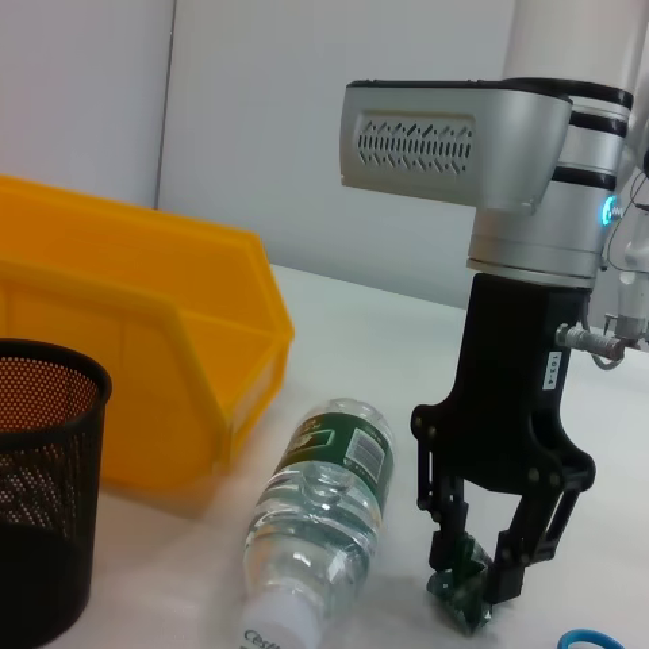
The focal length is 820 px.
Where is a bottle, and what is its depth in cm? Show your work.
Location: (313, 519)
Endpoints: (254, 512), (376, 545)
Span in the image = √((376 − 254)² + (545 − 512)²) = 126 px
True span ≈ 5.7 cm
Distance = focal length × true span ÷ span in the image = 820 × 5.7 ÷ 126 = 37.1 cm
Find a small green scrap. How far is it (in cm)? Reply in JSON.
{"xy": [460, 598], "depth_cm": 38.9}
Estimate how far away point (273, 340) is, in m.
0.521
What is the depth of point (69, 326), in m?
0.413
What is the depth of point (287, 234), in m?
0.881
